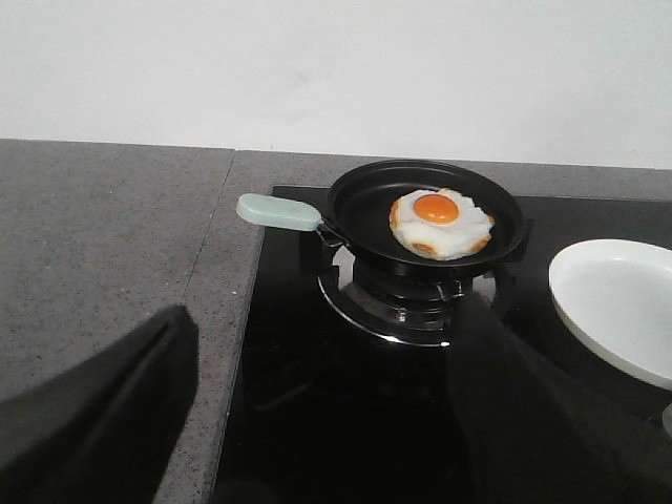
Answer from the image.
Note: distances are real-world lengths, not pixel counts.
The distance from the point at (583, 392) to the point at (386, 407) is 30.5 cm.
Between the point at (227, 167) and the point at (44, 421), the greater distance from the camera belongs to the point at (227, 167).
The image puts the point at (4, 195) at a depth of 58.2 cm.
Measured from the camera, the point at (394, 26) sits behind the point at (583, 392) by 53.7 cm.
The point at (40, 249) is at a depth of 50.5 cm.
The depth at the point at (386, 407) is 36.9 cm.
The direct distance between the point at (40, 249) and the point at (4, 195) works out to 12.7 cm.
